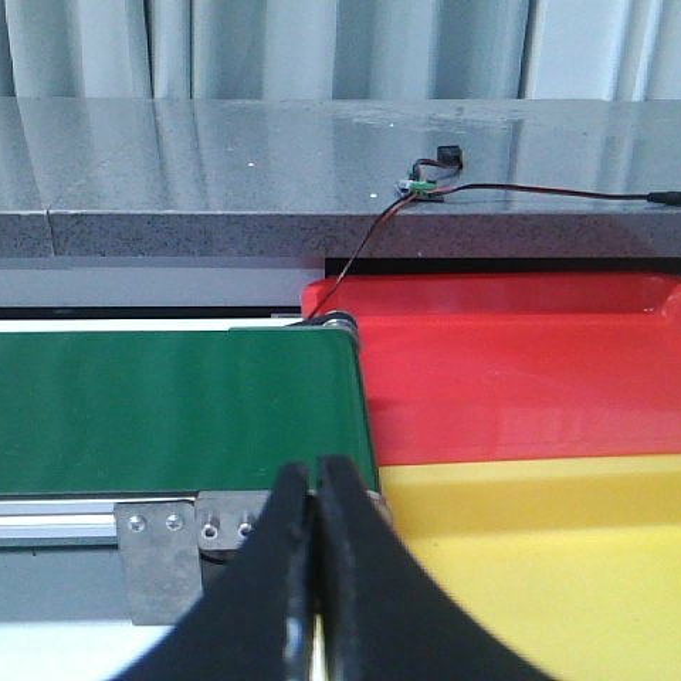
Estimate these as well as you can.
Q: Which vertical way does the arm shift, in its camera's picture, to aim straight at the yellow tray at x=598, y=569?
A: down
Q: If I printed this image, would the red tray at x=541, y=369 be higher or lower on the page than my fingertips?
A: higher
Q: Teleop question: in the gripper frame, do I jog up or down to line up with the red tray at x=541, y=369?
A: down
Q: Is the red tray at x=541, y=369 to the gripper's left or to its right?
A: right
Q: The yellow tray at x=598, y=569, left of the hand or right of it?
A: right
